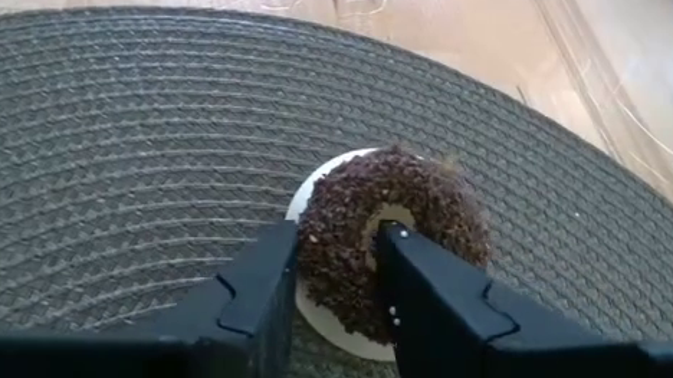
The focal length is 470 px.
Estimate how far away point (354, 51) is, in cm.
15.6
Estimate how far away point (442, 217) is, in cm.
9.9
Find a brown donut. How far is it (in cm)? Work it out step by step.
Pixel: (387, 178)
Edge pixels: (309, 296), (461, 175)
Span in the image = sqrt((461 - 309)^2 + (296 - 175)^2) = 194 px
Physical span: about 4.4 cm
Depth = focal length * physical span / span in the image = 470 * 4.4 / 194 = 10.7 cm
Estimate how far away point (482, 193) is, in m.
0.137
